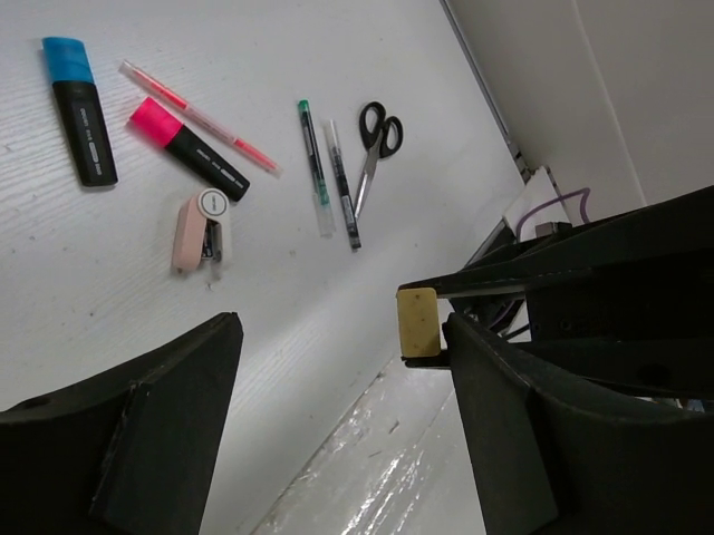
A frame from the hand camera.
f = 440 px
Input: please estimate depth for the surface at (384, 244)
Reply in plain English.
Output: The surface at (384, 244) lies at roughly 19.8 inches from the camera.
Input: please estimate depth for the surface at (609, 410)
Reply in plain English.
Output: The surface at (609, 410) lies at roughly 2.6 inches from the camera.
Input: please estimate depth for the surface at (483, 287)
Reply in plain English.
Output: The surface at (483, 287) lies at roughly 6.1 inches from the camera.
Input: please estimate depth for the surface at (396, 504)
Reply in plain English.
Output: The surface at (396, 504) lies at roughly 18.0 inches from the camera.
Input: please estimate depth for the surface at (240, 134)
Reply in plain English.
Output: The surface at (240, 134) lies at roughly 15.9 inches from the camera.
